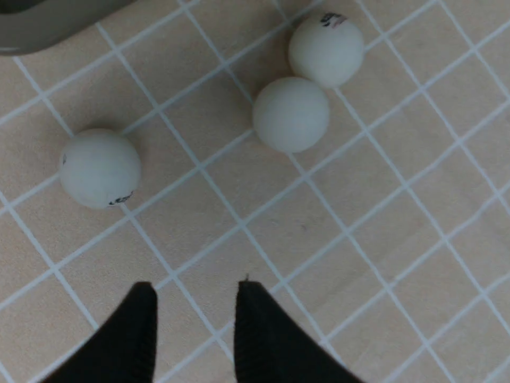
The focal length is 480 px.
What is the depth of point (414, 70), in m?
0.298
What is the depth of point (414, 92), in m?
0.296
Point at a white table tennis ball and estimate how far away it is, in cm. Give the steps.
Pixel: (99, 163)
Edges: (59, 168), (140, 168)
Apparent span = 140 - 59 = 81 px
Real span ≈ 3.8 cm
Distance = focal length · real span / apparent span = 480 · 3.8 / 81 = 22.5 cm
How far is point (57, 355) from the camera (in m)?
0.244
